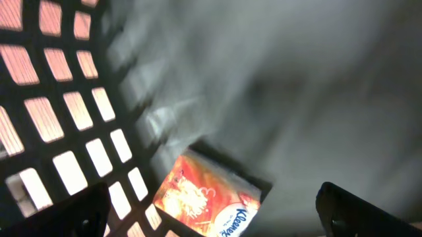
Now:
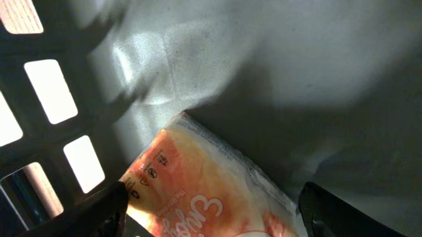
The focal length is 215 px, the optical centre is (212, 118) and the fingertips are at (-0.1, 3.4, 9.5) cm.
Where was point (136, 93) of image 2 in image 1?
[161, 140]
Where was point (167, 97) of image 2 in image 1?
[178, 140]
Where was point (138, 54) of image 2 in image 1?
[160, 119]
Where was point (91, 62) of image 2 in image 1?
[136, 127]
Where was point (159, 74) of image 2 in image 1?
[173, 128]
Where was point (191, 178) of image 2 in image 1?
[197, 179]
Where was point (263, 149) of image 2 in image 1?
[235, 161]
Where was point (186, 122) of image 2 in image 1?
[191, 151]
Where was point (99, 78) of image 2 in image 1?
[140, 135]
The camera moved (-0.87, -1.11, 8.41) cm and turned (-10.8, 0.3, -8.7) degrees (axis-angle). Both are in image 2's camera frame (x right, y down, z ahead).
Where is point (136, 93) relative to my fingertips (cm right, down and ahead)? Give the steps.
Match in image 1: (161, 140)
Lens distortion: small
Corrected for the turn = (161, 140) rotated by (10.8, -0.3, 8.7) degrees = (160, 91)
Shift in x = 160 - 136 = 24 px
Pixels from centre = 160 - 212 = -52 px
Depth = (focal length × move right - pixels from centre × move ahead) / shift = (215 × (-0.87) - (-52) × 8.41) / 24 = (-187.05 - (-437.32)) / 24 = 250.27 / 24 = 10.4 cm
Right of the camera = (x - centre x) × depth / focal length = (136 - 212) × 10.4 / 215 = -3.7 cm
Down from the camera = (y - centre y) × depth / focal length = (93 - 118) × 10.4 / 215 = -1.2 cm
Offset = (right, down, depth) - fingertips = (-3.7, -1.2, 10.4) - (-0.1, 3.4, 9.5) = (-3.6, -4.6, 0.9) cm
Would the fingertips close on that exact spot? no
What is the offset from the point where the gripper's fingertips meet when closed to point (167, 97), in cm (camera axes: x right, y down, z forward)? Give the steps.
Match in image 1: (178, 140)
Lens distortion: small
Corrected for the turn = (178, 140) rotated by (10.8, -0.3, 8.7) degrees = (177, 94)
Shift in x = 177 - 167 = 10 px
Pixels from centre = 177 - 212 = -35 px
Depth = (focal length × move right - pixels from centre × move ahead) / shift = (215 × (-0.87) - (-35) × 8.41) / 10 = (-187.05 - (-294.35)) / 10 = 107.3 / 10 = 10.7 cm
Right of the camera = (x - centre x) × depth / focal length = (167 - 212) × 10.7 / 215 = -2.2 cm
Down from the camera = (y - centre y) × depth / focal length = (97 - 118) × 10.7 / 215 = -1.0 cm
Offset = (right, down, depth) - fingertips = (-2.2, -1.0, 10.7) - (-0.1, 3.4, 9.5) = (-2.1, -4.4, 1.2) cm
Would the fingertips close on that exact spot? no
